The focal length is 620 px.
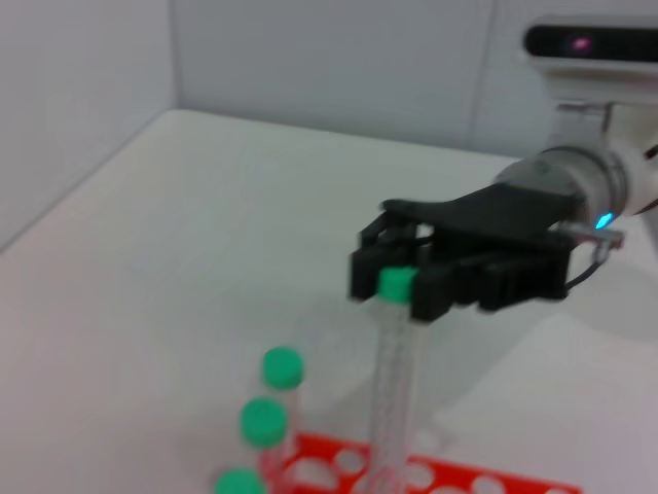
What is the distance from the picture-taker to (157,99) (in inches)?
30.06

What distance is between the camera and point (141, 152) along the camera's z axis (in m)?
0.711

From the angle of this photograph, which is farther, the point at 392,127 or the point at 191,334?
the point at 392,127

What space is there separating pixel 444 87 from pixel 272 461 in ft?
1.868

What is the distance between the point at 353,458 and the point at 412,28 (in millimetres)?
536

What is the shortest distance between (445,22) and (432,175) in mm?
171

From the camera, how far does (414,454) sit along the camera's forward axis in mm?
408

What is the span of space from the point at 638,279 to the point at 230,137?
0.472 meters

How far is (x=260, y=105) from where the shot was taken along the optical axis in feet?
2.650

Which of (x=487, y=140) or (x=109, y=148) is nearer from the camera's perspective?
(x=109, y=148)

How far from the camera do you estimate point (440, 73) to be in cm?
74.3

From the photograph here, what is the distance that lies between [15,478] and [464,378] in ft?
0.994

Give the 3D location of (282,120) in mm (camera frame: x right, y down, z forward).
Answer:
(-52, -168, 816)

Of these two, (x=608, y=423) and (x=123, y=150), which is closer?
(x=608, y=423)

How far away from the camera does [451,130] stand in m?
0.782

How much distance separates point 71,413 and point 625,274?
49.0 cm

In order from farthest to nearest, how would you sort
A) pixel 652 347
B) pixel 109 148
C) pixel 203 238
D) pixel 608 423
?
pixel 109 148 > pixel 203 238 > pixel 652 347 > pixel 608 423

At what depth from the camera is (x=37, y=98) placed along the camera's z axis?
0.539m

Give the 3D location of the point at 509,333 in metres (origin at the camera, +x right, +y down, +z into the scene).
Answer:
(0.152, 0.069, 0.511)

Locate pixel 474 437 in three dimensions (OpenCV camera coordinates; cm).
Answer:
(10.2, 12.6, 42.2)

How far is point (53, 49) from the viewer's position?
1.788ft

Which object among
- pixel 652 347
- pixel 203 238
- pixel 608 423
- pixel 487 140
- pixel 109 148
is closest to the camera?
pixel 608 423

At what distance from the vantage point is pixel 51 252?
0.549 metres
